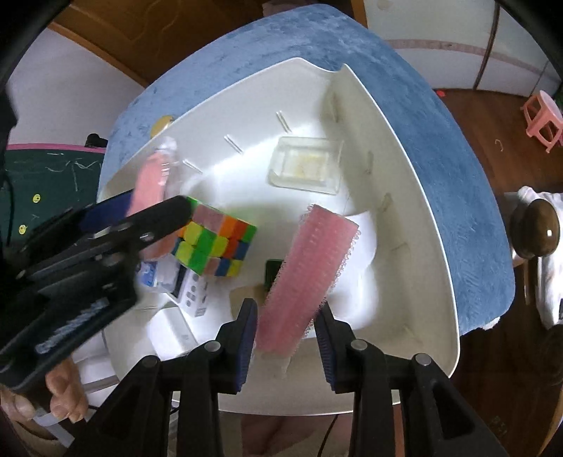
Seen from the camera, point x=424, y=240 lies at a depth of 9.7 centimeters.
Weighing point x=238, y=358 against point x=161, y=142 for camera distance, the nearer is point x=238, y=358.
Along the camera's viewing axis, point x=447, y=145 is 14.8 centimeters out.
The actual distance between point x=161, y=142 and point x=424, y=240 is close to 22.7 centimeters.
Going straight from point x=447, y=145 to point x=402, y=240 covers 12.1 centimeters.
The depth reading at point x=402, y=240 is 13.5 centimeters.
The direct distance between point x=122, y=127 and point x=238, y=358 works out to 59.1 centimeters.
